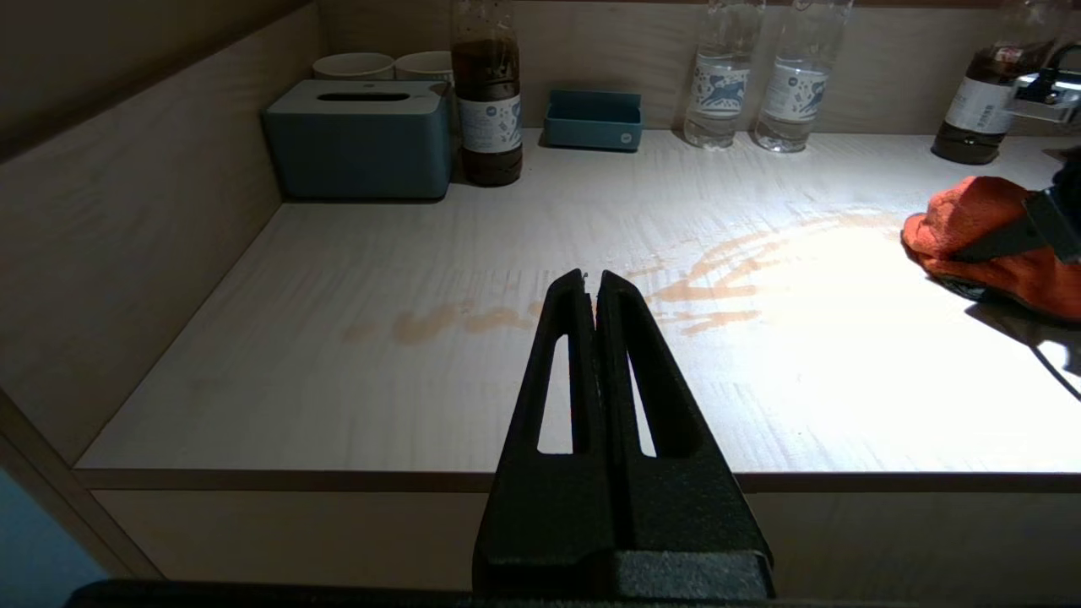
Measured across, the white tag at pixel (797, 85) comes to six centimetres.
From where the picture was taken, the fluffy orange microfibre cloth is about forty-one centimetres away.
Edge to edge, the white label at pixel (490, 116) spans five centimetres.
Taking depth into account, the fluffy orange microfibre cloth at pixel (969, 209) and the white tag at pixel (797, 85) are twenty-five centimetres apart.
